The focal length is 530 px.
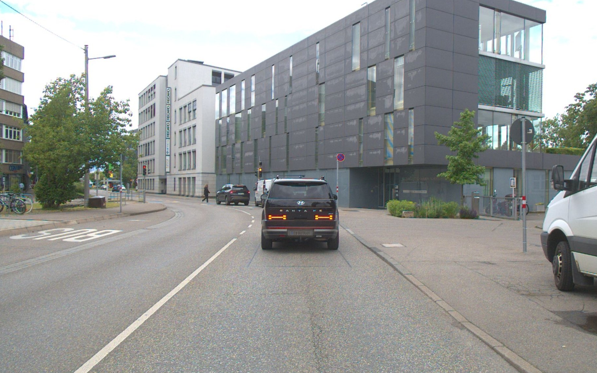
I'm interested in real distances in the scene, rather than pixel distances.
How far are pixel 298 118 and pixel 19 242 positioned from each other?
107ft

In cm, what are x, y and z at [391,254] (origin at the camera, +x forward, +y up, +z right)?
(1161, -141, 203)

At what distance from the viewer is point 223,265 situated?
10337mm

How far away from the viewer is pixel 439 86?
101 feet

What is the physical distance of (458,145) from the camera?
2752 centimetres

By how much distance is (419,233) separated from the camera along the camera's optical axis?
55.8ft

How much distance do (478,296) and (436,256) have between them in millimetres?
3800

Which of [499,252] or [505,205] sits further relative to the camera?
[505,205]

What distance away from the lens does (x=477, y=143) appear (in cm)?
2731

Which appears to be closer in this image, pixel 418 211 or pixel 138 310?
pixel 138 310

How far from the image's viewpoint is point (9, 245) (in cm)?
1406

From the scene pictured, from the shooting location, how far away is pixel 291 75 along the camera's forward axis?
4704 centimetres

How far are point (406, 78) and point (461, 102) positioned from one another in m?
3.61

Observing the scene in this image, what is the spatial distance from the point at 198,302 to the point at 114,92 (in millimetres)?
25183

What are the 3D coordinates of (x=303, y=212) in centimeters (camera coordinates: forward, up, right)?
(1189, -56, 11)

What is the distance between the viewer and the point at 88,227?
66.3 feet

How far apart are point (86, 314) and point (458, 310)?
4.53 meters

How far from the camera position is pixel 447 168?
3356 centimetres

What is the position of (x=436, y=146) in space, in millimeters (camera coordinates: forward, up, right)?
(30850, 2215, 8042)

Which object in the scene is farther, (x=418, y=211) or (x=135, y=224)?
(x=418, y=211)

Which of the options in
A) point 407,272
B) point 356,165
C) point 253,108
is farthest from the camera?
point 253,108

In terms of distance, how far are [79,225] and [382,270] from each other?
50.2ft

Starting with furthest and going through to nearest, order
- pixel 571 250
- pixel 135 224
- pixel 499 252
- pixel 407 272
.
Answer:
pixel 135 224 > pixel 499 252 > pixel 407 272 > pixel 571 250
